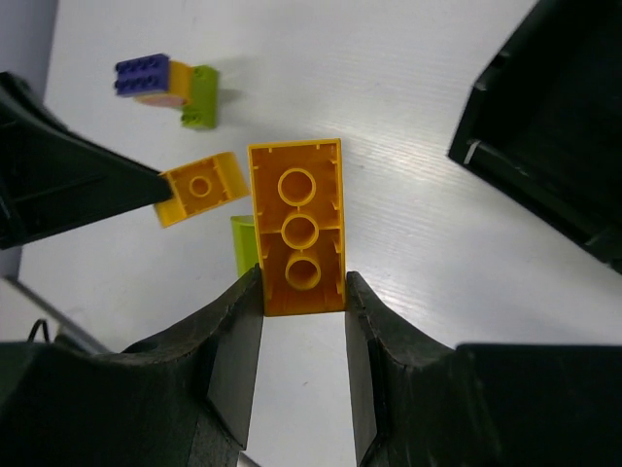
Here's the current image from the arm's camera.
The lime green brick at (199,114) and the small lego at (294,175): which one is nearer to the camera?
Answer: the small lego
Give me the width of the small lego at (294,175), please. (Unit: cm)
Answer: about 3.1cm
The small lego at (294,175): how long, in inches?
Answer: about 2.4in
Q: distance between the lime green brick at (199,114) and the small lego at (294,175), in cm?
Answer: about 30.4cm
